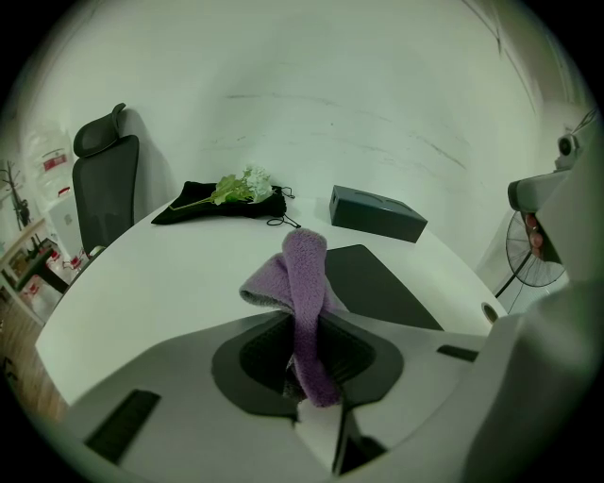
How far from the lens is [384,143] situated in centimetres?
39.8

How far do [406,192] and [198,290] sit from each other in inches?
27.95

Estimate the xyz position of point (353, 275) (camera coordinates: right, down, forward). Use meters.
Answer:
(0.071, 0.049, 0.191)

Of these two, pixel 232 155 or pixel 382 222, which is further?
pixel 232 155

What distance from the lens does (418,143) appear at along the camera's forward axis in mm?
388

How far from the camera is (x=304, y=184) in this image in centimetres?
47.3

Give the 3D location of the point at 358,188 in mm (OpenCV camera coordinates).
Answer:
(203, -195, 488)

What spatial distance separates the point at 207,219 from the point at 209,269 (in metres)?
0.16

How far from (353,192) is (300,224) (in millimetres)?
185

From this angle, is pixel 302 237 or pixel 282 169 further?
pixel 282 169

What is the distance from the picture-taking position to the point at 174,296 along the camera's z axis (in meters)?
0.14

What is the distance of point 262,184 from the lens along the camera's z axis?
316 millimetres

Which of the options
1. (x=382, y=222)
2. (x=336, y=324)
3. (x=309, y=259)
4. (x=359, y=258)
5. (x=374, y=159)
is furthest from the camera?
(x=374, y=159)

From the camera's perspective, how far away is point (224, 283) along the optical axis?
17.0 centimetres

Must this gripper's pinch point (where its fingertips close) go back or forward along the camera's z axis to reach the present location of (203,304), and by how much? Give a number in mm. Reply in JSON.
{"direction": "forward", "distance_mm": 31}

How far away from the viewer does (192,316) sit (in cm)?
12.5

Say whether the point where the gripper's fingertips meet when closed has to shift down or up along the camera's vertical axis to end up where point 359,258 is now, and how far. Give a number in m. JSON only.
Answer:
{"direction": "up", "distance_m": 0.024}

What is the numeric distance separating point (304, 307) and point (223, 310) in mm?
108

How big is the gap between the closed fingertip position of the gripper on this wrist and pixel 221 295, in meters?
0.12

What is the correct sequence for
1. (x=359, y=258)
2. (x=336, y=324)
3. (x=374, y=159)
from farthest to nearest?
(x=374, y=159)
(x=359, y=258)
(x=336, y=324)

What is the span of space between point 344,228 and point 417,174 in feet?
1.47

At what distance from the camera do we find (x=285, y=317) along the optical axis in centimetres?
8.8

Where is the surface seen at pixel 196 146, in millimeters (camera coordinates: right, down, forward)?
(-354, -317, 361)

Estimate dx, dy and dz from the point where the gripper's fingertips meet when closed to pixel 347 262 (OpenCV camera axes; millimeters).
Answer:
(61, -20, 103)

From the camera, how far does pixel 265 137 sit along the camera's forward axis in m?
0.38

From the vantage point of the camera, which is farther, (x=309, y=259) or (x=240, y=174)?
(x=240, y=174)

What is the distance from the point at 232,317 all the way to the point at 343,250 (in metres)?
0.19
